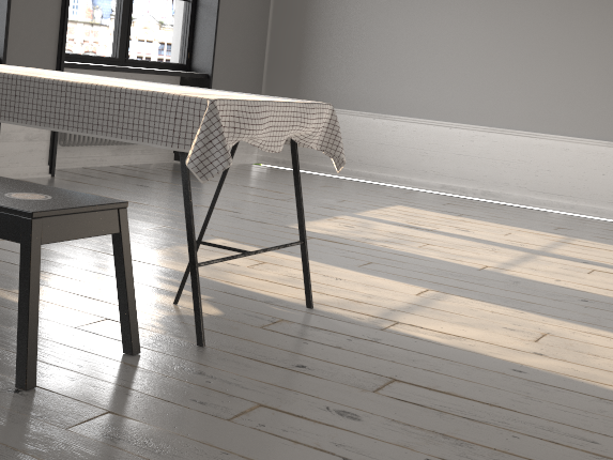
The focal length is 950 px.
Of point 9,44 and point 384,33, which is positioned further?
point 384,33

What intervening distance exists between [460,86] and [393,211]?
5.90 ft

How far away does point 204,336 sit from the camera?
316cm

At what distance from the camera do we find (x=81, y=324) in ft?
10.4

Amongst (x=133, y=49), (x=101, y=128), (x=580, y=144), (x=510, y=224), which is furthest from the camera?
(x=133, y=49)

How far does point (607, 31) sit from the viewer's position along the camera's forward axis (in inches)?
284

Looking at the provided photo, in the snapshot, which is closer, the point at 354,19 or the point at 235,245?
the point at 235,245

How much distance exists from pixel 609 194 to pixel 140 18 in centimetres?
4950

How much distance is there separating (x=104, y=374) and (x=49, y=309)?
680mm

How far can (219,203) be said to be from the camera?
19.9 ft

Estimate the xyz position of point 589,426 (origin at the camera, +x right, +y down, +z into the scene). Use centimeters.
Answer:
(78, 54, 269)

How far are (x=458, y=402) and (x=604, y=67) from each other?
5.15 meters

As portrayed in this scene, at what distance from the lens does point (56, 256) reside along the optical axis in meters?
4.11

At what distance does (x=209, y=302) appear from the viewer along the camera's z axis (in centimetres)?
360

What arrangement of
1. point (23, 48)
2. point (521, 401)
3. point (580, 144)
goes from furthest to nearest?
point (580, 144) > point (23, 48) > point (521, 401)

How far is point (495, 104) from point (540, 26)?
0.72 meters

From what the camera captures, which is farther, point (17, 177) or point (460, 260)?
point (17, 177)

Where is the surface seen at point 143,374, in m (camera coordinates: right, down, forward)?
(-0.46, 0.40, 2.73)

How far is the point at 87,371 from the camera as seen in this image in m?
2.71

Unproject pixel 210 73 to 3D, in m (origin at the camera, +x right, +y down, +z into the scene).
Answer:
(-0.82, -1.33, 7.94)

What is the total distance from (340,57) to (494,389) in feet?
19.0

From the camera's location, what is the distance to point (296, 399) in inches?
105

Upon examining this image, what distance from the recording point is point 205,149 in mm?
2881
